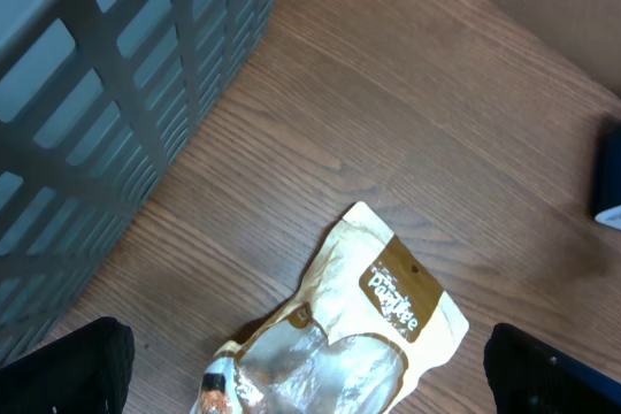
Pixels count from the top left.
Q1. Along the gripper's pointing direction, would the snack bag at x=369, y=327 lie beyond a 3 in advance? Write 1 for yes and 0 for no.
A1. 1

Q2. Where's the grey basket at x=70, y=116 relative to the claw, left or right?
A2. left

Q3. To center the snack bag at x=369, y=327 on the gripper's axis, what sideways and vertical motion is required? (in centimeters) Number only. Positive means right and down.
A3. +5.1, +14.1

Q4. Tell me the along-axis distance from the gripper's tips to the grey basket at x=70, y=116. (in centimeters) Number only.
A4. 4.2

